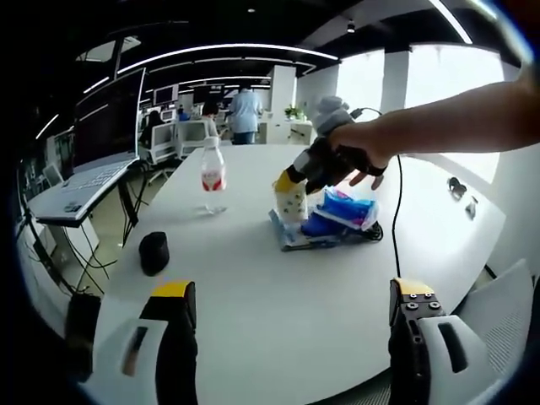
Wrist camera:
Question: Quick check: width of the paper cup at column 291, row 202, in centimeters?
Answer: 5.5 centimeters

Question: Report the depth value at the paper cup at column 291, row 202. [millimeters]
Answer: 327 millimeters

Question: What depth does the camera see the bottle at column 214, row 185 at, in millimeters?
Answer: 356 millimeters

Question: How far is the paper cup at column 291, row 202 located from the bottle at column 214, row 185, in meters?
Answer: 0.169 meters

